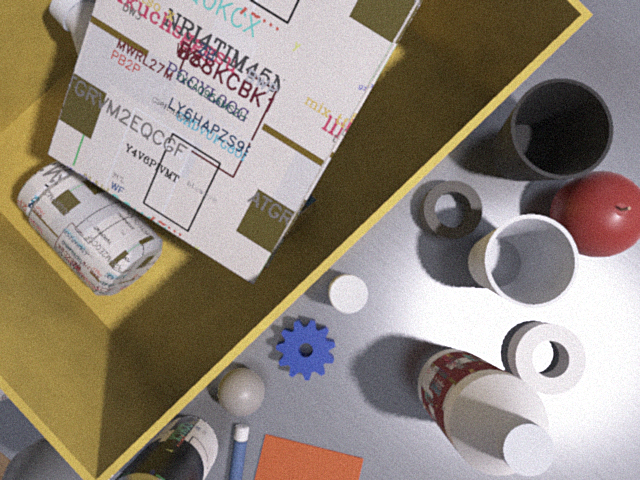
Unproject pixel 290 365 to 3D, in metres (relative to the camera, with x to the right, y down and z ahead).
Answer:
(-0.025, 0.108, 0.437)

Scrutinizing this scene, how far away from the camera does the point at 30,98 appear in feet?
1.51

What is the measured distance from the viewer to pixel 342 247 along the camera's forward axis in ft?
0.96

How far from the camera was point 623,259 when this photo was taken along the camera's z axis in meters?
0.46

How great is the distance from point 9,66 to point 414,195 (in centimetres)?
35.7

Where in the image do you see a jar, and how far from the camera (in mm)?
(89,228), 393 mm

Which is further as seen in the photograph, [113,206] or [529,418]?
[113,206]

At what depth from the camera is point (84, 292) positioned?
1.502 ft

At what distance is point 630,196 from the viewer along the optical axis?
0.40 m

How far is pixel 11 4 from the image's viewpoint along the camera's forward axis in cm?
36.7

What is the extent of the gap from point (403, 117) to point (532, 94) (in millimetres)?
113

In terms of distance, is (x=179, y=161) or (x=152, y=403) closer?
(x=179, y=161)

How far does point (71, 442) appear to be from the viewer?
29.4 cm

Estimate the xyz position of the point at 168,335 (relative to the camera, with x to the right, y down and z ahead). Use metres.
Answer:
(-0.136, 0.086, 0.456)

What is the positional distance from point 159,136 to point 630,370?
0.45 meters

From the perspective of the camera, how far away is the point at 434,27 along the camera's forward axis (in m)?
0.44

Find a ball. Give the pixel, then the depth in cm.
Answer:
(241, 392), 41.7 cm

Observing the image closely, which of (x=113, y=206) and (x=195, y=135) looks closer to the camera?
(x=195, y=135)

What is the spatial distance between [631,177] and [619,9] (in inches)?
6.28
